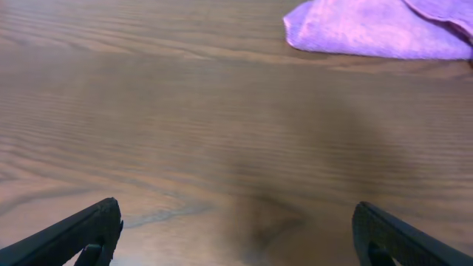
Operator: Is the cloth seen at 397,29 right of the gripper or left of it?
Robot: right
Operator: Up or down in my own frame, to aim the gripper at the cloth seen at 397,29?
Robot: up
